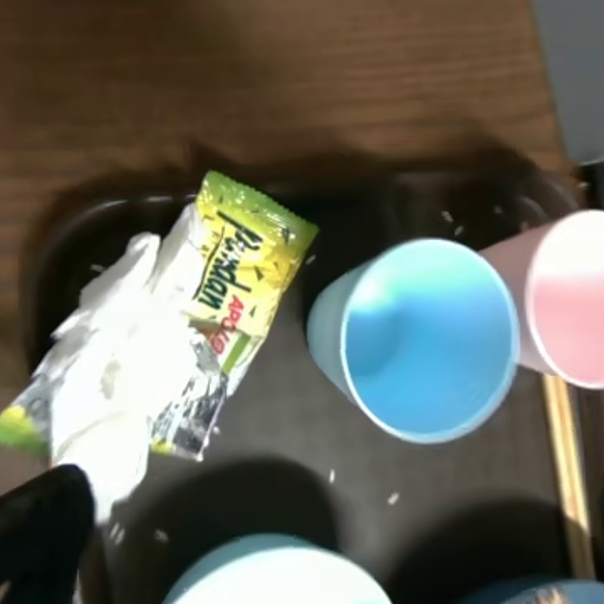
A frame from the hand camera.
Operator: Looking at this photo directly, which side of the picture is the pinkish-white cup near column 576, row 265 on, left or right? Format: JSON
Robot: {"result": "right"}
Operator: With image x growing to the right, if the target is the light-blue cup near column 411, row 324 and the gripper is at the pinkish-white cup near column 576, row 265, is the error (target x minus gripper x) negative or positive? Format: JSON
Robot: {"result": "negative"}
